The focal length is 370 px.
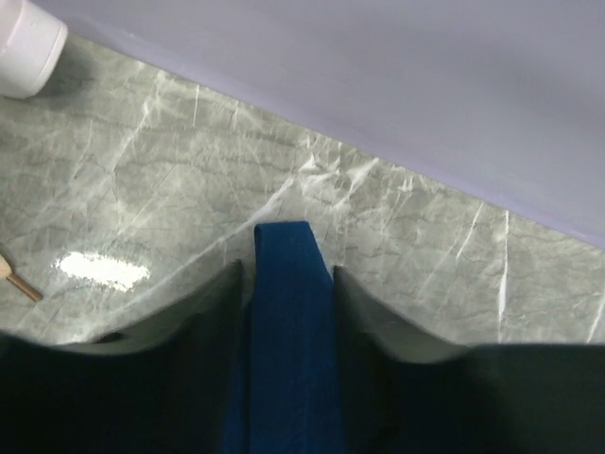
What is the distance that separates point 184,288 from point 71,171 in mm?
65

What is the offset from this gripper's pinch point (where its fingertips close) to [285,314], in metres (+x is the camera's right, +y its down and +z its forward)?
(-0.001, 0.019, 0.009)

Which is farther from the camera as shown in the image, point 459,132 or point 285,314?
point 459,132

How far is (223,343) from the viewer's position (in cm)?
10.7

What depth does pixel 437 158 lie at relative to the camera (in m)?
0.192

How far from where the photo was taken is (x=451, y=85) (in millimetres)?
174

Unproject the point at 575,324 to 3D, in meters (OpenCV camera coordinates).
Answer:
(0.160, 0.056, 0.213)

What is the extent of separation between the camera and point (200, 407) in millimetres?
85

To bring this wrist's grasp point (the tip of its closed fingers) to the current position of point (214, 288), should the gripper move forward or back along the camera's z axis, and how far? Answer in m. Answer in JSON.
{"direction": "back", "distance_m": 0.036}

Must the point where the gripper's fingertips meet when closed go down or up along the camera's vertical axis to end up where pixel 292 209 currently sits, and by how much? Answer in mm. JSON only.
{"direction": "up", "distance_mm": 27}

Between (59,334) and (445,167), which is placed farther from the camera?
(445,167)

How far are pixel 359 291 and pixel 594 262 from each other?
195 mm

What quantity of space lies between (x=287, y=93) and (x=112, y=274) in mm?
110

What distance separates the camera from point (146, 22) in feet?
0.503

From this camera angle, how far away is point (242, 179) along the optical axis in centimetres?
16.6

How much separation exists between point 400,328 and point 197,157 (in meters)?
0.116

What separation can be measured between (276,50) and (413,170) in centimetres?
9.0

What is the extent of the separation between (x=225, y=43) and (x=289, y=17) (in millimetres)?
31

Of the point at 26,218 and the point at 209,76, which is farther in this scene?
the point at 209,76

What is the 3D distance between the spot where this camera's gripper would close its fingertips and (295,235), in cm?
2.3

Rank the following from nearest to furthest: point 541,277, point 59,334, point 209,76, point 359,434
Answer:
point 359,434 → point 59,334 → point 209,76 → point 541,277

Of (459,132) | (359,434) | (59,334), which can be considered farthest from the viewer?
(459,132)

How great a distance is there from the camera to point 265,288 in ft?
0.519

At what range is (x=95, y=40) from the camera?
0.153 meters

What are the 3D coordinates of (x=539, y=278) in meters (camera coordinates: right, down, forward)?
(0.136, 0.028, 0.209)

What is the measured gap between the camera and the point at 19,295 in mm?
136

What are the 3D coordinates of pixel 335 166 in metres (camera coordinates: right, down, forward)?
(0.016, -0.030, 0.179)
